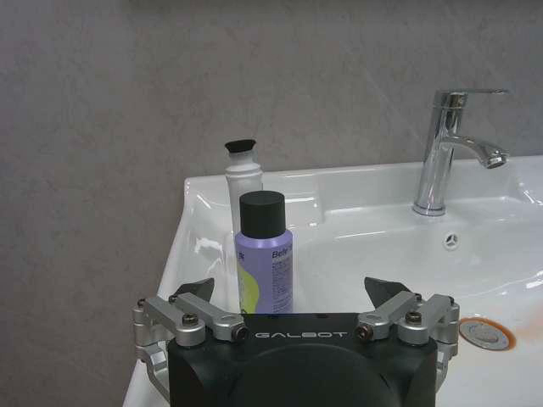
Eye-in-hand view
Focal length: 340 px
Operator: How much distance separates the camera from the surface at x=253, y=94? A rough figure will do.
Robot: 518 mm
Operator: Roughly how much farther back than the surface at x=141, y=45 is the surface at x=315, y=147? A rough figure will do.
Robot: 89 mm
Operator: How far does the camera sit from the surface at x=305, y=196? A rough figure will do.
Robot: 543 mm
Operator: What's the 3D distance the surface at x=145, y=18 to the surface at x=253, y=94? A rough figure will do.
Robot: 181 mm
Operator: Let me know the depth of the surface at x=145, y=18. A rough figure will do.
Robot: 462 mm
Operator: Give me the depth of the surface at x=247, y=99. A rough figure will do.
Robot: 519 mm
